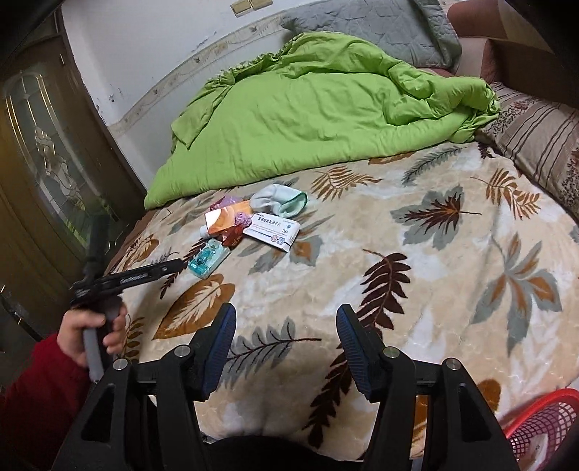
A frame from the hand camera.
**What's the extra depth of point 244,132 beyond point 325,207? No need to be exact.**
21cm

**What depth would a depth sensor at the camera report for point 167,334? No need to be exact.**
30cm

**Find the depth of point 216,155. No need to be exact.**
63cm

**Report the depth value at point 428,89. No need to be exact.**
37cm

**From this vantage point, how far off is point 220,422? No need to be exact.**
19cm

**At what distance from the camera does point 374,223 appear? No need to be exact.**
32cm

